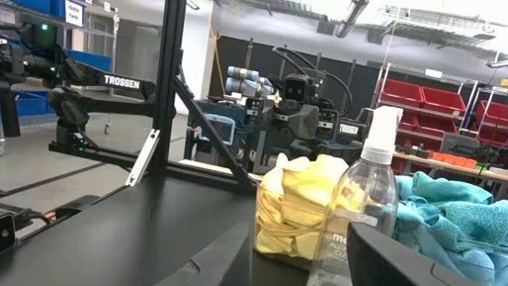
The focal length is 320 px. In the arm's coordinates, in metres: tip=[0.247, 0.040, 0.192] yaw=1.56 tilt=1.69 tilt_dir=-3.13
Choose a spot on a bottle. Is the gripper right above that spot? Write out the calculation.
Bottle: at (363, 203)
Going straight down, the gripper lands: below the image
Offset right in the image ~ 0.091 m
Offset up in the image ~ 0.214 m
Image right, in the arm's axes = (cos(yaw), sin(yaw)) = (cos(1.56), sin(1.56)) = (0.011, 1.000)
Image up, in the arm's axes = (-sin(yaw), cos(yaw)) = (-1.000, 0.011)
Move = offset right * image right + offset up * image up = 0.091 * (0.011, 1.000) + 0.214 * (-1.000, 0.011) = (-0.213, 0.093) m
Target = tip + move = (0.247, 0.040) + (-0.213, 0.093) = (0.034, 0.133) m
Distance to move = sqrt((-0.213)**2 + 0.093**2) = 0.232 m
Lined up (within 0.02 m)? 0.232 >= 0.02, so no
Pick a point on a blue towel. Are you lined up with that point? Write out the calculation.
Blue towel: at (453, 223)
Going straight down, the gripper lands: below the image
Offset right in the image ~ 0.266 m
Offset up in the image ~ 0.331 m
Image right, in the arm's axes = (cos(yaw), sin(yaw)) = (cos(1.56), sin(1.56)) = (0.011, 1.000)
Image up, in the arm's axes = (-sin(yaw), cos(yaw)) = (-1.000, 0.011)
Move = offset right * image right + offset up * image up = 0.266 * (0.011, 1.000) + 0.331 * (-1.000, 0.011) = (-0.328, 0.270) m
Target = tip + move = (0.247, 0.040) + (-0.328, 0.270) = (-0.081, 0.310) m
Distance to move = sqrt((-0.328)**2 + 0.270**2) = 0.425 m
Lined up (within 0.02 m)? 0.425 >= 0.02, so no
